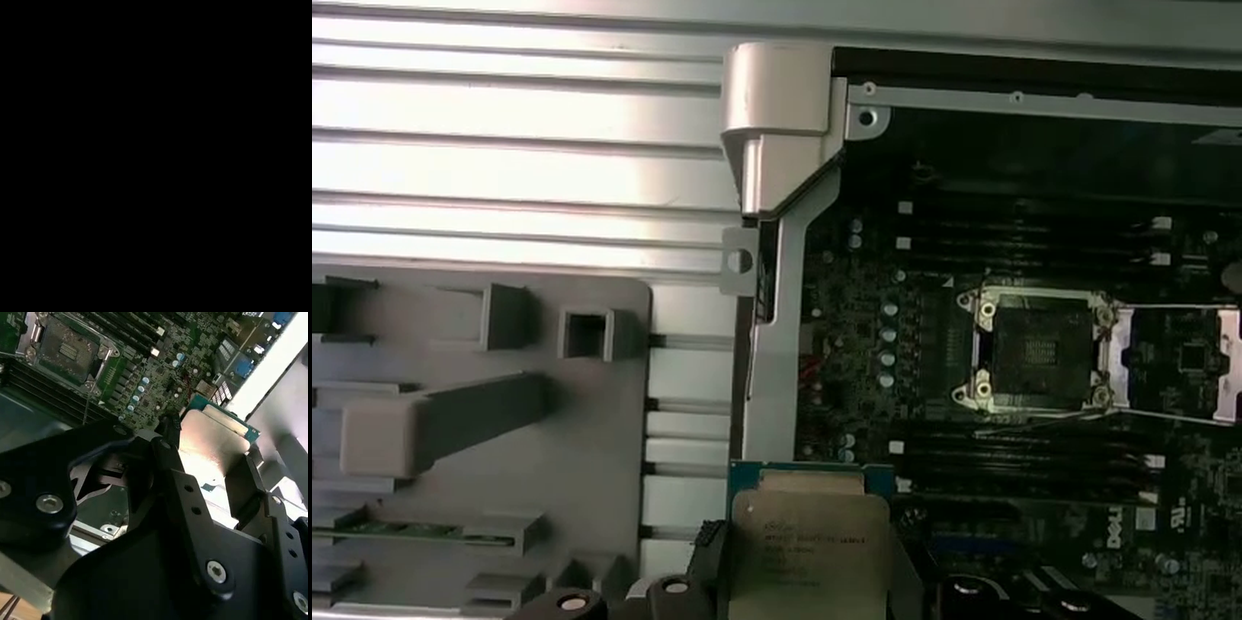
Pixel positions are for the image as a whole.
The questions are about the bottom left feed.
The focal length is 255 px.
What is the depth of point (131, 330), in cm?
28.0
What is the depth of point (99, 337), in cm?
28.4
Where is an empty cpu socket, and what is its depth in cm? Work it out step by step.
Position in the image: (65, 350)
Edge pixels: (55, 373), (76, 331)
Span in pixels = √((76 - 55)² + (373 - 331)²) = 47 px
Actual span ≈ 5.7 cm
Distance from the camera = focal length · actual span / span in pixels = 255 · 5.7 / 47 = 30.9 cm
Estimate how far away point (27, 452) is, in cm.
7.8
